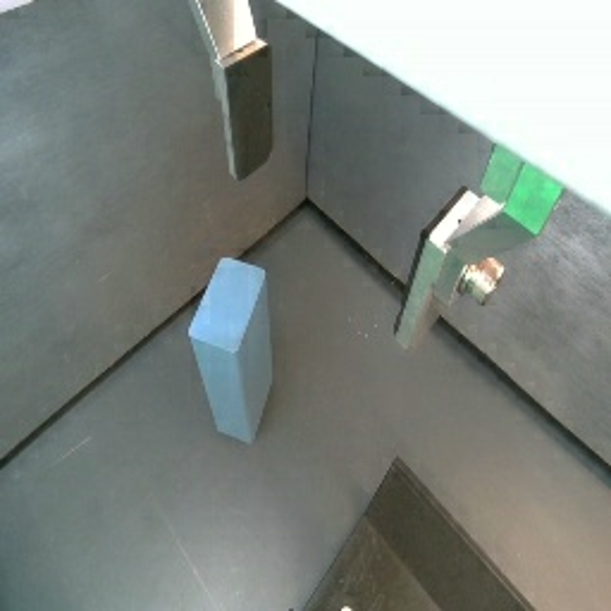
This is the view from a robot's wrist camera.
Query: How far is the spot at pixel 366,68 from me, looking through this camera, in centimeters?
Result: 37.6 centimeters
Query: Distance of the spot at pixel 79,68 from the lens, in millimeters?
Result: 294 millimeters
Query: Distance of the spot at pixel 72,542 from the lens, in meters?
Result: 0.257 meters
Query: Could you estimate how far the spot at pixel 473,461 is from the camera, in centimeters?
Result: 28.5 centimeters
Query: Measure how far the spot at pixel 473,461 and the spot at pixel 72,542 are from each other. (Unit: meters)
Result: 0.295 meters
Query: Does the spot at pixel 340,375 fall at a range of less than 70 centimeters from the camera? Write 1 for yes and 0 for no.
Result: 1
